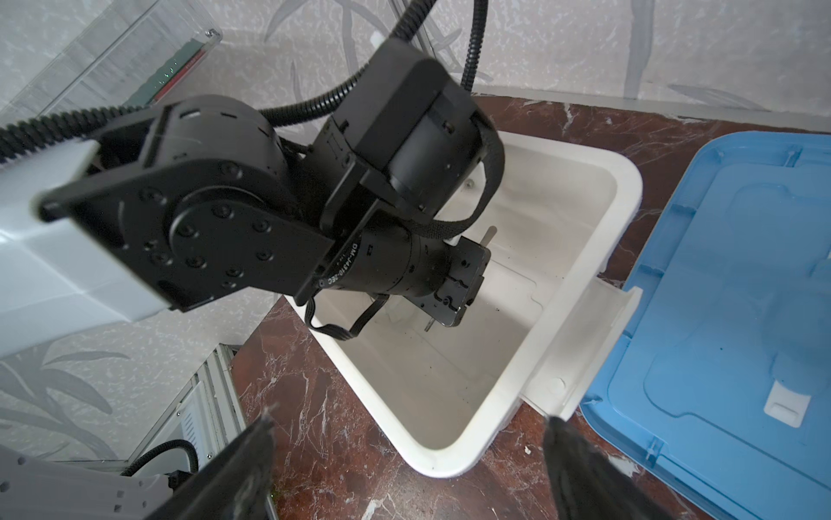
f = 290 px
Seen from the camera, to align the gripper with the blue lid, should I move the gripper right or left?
right
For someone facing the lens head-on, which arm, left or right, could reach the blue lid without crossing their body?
left
